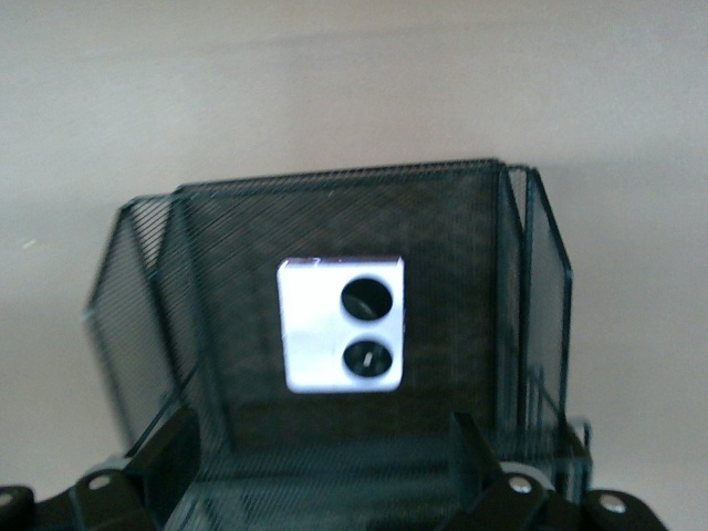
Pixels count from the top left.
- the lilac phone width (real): 3 inches
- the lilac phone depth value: 10 inches
